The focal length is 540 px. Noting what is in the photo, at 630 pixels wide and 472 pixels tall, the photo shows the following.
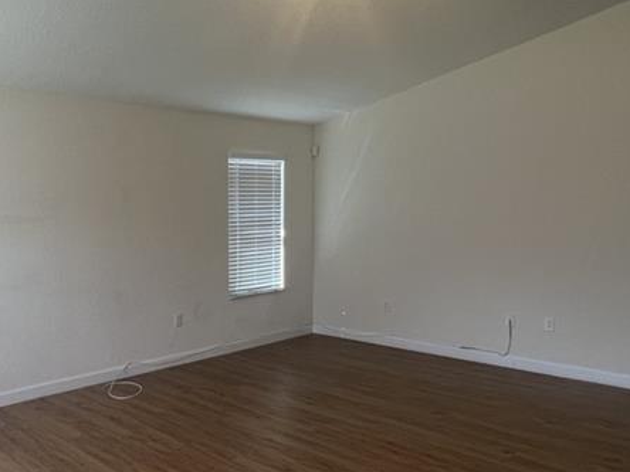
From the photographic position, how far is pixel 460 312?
5.72 metres

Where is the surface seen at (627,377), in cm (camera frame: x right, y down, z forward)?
(226, 114, 505)

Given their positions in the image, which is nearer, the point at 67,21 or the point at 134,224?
the point at 67,21

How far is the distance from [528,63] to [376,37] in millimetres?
1527

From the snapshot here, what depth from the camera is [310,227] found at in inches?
259

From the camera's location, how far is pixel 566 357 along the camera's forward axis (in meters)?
5.27

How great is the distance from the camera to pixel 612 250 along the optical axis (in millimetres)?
5085

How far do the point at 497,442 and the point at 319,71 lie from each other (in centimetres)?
309

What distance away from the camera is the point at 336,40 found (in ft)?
14.2

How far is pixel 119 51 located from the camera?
11.5 feet

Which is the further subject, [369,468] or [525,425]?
[525,425]

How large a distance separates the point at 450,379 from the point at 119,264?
9.80ft

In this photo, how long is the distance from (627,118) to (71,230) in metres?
4.33

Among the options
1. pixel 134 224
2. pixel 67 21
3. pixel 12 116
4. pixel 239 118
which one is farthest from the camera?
pixel 239 118

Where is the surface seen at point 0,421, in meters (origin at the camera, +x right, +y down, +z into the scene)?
(-2.19, 1.31, 3.25)

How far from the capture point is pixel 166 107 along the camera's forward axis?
4753 millimetres

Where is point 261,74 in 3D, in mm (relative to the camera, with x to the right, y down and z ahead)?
(-515, -1308, 4558)

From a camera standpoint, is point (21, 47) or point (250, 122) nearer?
point (21, 47)

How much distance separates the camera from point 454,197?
570 cm

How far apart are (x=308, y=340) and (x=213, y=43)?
3.61m

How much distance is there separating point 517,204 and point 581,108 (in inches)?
33.6

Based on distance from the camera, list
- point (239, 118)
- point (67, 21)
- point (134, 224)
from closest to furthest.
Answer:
point (67, 21), point (134, 224), point (239, 118)

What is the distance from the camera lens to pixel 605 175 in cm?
510
